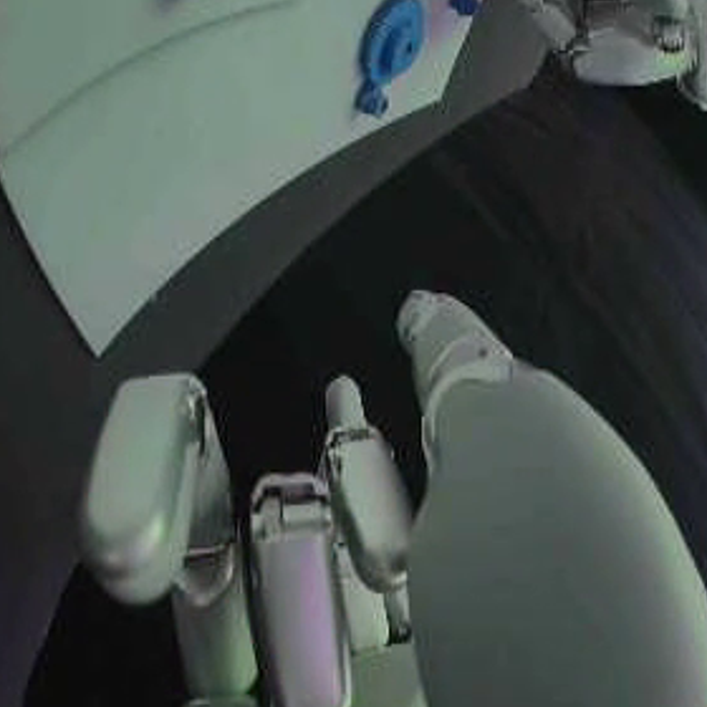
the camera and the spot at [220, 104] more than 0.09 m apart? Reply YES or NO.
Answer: YES
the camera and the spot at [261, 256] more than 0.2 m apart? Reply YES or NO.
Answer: YES
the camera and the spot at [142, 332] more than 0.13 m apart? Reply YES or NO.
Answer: YES
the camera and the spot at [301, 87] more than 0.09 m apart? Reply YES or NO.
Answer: YES
